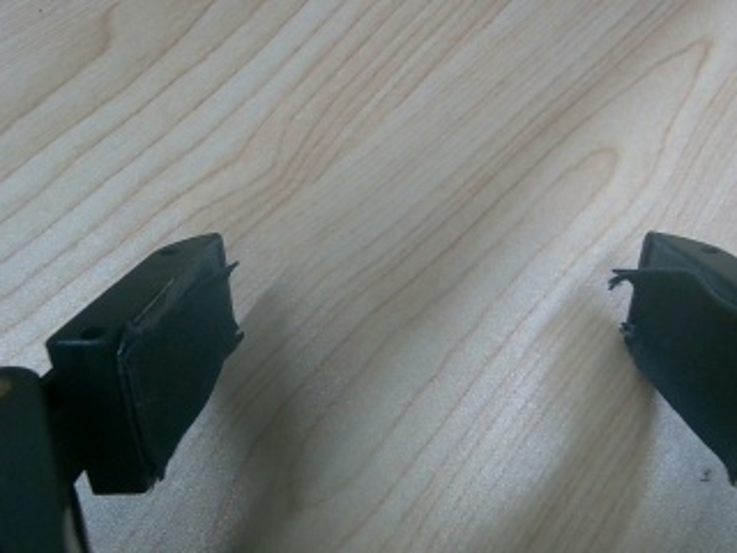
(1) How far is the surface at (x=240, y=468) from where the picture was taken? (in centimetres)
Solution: I'd say 9.6 centimetres.
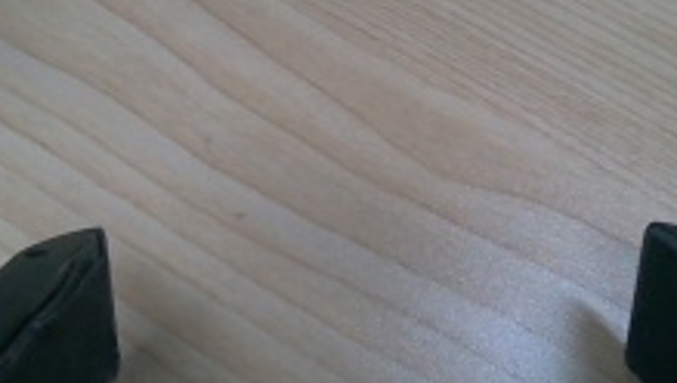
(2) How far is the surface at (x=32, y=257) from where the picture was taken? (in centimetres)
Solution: I'd say 7.8 centimetres.
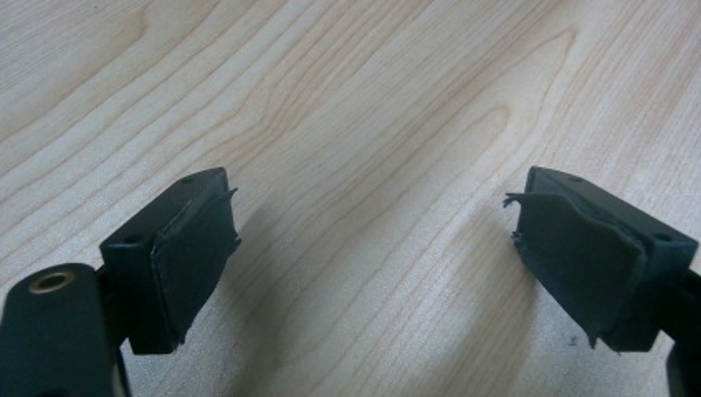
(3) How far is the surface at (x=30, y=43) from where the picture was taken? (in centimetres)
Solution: I'd say 13.2 centimetres.
